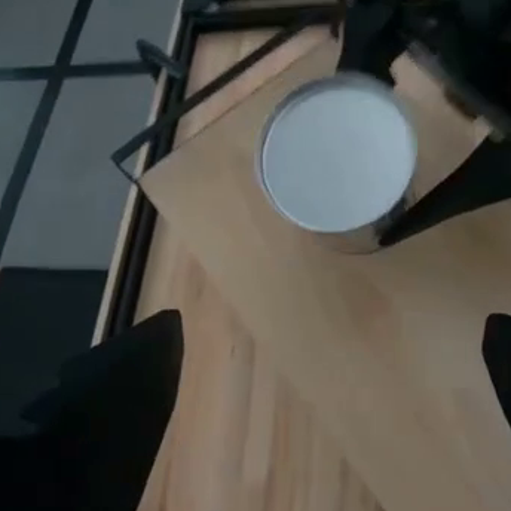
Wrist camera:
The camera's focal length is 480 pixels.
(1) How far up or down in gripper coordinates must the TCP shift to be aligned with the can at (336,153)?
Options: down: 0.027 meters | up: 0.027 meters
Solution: up: 0.027 meters
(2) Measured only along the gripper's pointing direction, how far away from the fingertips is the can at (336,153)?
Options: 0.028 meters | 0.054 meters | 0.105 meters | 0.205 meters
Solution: 0.105 meters
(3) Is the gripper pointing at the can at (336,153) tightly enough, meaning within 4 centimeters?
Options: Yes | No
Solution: Yes
